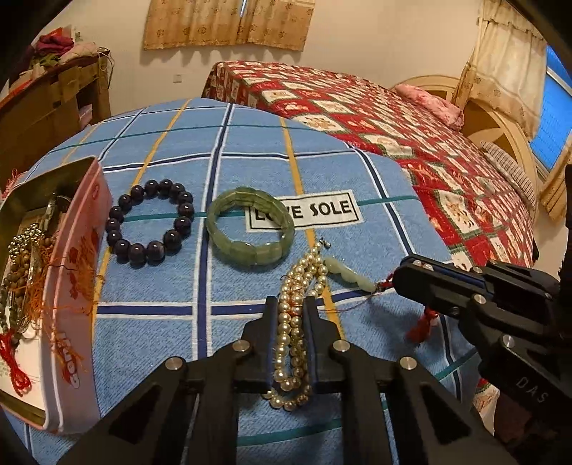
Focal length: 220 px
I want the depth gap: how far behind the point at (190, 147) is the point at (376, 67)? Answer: 1561 mm
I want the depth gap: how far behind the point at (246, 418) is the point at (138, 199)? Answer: 70 mm
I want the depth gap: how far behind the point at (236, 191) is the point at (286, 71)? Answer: 615 mm
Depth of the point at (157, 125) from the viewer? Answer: 231 mm
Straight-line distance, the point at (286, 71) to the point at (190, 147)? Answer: 911 mm
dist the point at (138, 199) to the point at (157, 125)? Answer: 157 mm
